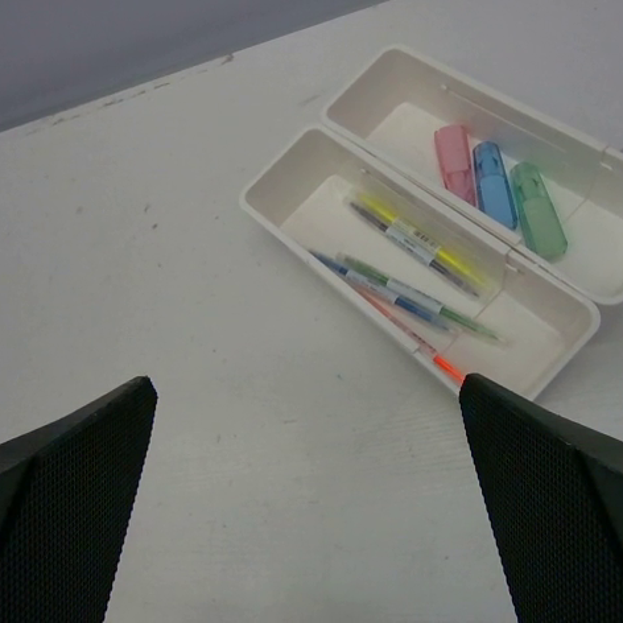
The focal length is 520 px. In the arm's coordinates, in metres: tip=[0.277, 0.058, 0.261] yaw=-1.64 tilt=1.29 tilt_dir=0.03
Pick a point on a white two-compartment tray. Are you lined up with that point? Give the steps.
White two-compartment tray: pixel (291, 188)
Going straight down, the gripper lands at: (427, 467)
Gap right in the picture ≈ -0.094 m
Gap up in the picture ≈ 0.238 m
Picture right, in the arm's axes = (cos(yaw), sin(yaw)) = (cos(-1.64), sin(-1.64)) = (-0.069, -0.998)
Picture up, in the arm's axes = (-sin(yaw), cos(yaw)) = (0.998, -0.069)
Move = gap right × picture right + gap up × picture up = -0.094 × (-0.069, -0.998) + 0.238 × (0.998, -0.069) = (0.244, 0.077) m
Target = tip + move = (0.277, 0.058) + (0.244, 0.077) = (0.521, 0.135) m
Distance to move = √(0.244² + 0.077²) = 0.256 m
Lined up (within 0.02 m)? 0.256 ≥ 0.02, so no
